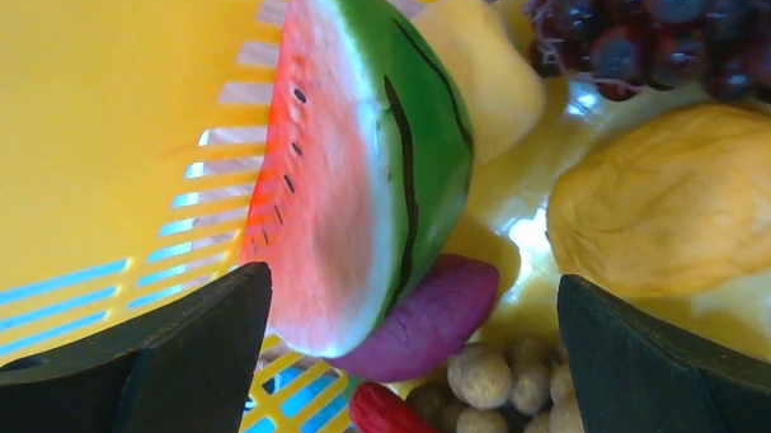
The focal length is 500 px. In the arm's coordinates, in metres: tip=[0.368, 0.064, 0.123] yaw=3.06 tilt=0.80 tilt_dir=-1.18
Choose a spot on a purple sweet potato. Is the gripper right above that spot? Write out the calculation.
Purple sweet potato: at (429, 324)
Going straight down, the gripper lands at: (501, 228)
Offset right in the image ≈ -0.019 m
Offset up in the image ≈ -0.038 m
Image right, in the arm's axes = (cos(yaw), sin(yaw)) = (cos(3.06), sin(3.06)) = (-0.997, 0.082)
Image up, in the arm's axes = (-sin(yaw), cos(yaw)) = (-0.082, -0.997)
Move = offset right × image right + offset up × image up = -0.019 × (-0.997, 0.082) + (-0.038) × (-0.082, -0.997) = (0.022, 0.036) m
New position = tip + move = (0.368, 0.064) + (0.022, 0.036) = (0.390, 0.100) m
Distance to move = √(0.022² + 0.036²) = 0.042 m
Lined up (within 0.02 m)? 0.042 ≥ 0.02, so no
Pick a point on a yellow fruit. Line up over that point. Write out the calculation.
Yellow fruit: at (464, 28)
Going straight down, the gripper lands at: (501, 228)
Offset right in the image ≈ -0.002 m
Offset up in the image ≈ 0.080 m
Image right, in the arm's axes = (cos(yaw), sin(yaw)) = (cos(3.06), sin(3.06)) = (-0.997, 0.082)
Image up, in the arm's axes = (-sin(yaw), cos(yaw)) = (-0.082, -0.997)
Move = offset right × image right + offset up × image up = -0.002 × (-0.997, 0.082) + 0.080 × (-0.082, -0.997) = (-0.005, -0.080) m
New position = tip + move = (0.368, 0.064) + (-0.005, -0.080) = (0.363, -0.016) m
Distance to move = √((-0.005)² + (-0.080)²) = 0.080 m
Lined up before the move (within 0.02 m)? 0.080 ≥ 0.02, so no
